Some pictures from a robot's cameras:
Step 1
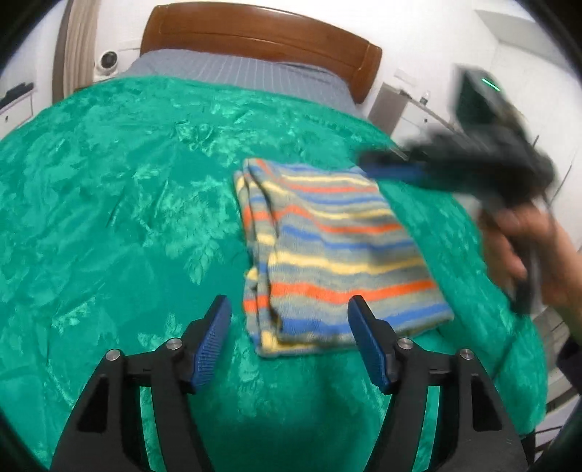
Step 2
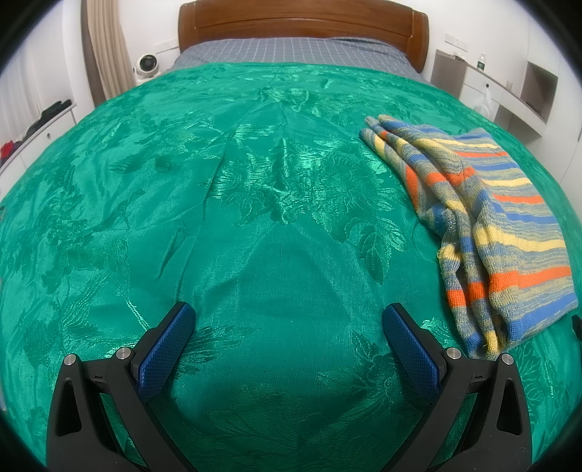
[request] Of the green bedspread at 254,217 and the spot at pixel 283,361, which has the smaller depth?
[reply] spot at pixel 283,361
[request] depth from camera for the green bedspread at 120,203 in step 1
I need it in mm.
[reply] 173
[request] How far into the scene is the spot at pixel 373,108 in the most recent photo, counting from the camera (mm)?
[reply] 256
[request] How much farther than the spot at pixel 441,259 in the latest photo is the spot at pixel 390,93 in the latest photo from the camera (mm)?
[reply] 248
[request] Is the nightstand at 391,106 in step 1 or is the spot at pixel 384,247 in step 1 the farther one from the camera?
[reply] nightstand at 391,106 in step 1
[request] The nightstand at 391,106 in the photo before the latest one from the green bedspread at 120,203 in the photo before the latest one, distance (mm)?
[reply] 1786
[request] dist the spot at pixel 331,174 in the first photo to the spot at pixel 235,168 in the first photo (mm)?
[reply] 128
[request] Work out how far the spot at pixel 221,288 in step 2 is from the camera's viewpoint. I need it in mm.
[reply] 99
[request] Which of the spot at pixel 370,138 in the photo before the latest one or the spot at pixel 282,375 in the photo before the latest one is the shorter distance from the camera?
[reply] spot at pixel 282,375 in the photo before the latest one
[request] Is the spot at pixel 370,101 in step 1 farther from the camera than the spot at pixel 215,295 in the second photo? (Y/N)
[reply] Y
